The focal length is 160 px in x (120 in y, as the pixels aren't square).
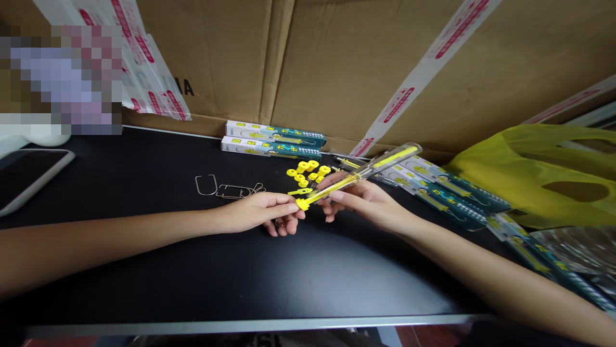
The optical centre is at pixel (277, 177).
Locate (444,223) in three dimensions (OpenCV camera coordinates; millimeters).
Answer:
(354, 129, 332)

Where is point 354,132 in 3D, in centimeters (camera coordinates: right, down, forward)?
(18.3, -14.0, 36.8)

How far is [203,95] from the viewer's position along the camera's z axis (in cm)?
29.6

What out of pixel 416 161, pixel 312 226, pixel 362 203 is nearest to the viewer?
pixel 362 203

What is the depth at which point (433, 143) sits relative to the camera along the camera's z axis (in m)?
0.392

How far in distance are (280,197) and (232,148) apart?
20.0cm

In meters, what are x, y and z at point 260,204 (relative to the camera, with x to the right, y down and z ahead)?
(-0.021, 0.045, 0.198)

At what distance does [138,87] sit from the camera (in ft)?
0.928

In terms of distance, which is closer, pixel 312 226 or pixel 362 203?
pixel 362 203

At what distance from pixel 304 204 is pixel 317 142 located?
0.227m

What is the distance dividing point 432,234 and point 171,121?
1.667ft

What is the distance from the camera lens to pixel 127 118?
0.339 m

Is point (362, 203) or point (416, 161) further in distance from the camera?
point (416, 161)

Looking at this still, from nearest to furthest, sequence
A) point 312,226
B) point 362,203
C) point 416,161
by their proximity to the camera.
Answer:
point 362,203
point 312,226
point 416,161

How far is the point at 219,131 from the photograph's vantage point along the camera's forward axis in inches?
14.67

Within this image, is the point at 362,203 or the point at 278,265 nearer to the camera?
the point at 362,203

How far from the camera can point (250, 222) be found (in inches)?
7.14

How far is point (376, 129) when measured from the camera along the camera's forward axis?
1.178ft

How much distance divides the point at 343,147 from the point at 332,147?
0.096 feet

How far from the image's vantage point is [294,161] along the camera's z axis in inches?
14.36

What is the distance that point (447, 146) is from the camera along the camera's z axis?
15.67 inches

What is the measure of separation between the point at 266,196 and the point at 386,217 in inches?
5.70

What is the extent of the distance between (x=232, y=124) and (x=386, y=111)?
1.047 ft
